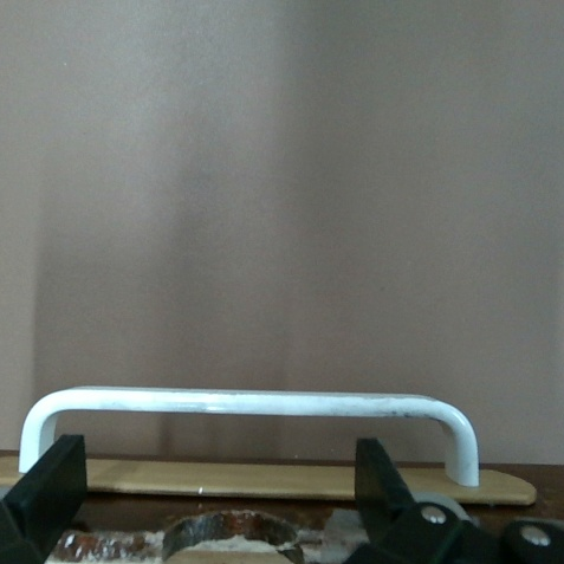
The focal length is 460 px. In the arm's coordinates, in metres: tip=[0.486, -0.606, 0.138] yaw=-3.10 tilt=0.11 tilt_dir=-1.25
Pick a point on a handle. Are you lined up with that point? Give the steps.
Handle: pixel (246, 402)
Where the gripper would land: (242, 385)
Gap right in the image ≈ 0.009 m
Gap up in the image ≈ 0.019 m, after correcting for the viewing angle (in raw pixels, the point is below the landing spot)
Image right, in the arm's axes = (cos(yaw), sin(yaw)) = (cos(-3.10), sin(-3.10)) = (-0.999, -0.042)
Image up, in the arm's axes = (-sin(yaw), cos(yaw)) = (0.042, -0.999)
Move = gap right × image right + gap up × image up = 0.009 × (-0.999, -0.042) + 0.019 × (0.042, -0.999) = (-0.008, -0.019) m
Goal = tip + move = (0.486, -0.606) + (-0.008, -0.019) = (0.478, -0.625) m
Length of the move = √((-0.008)² + (-0.019)²) = 0.021 m
Lined up (within 0.02 m)? 0.021 ≥ 0.02, so no
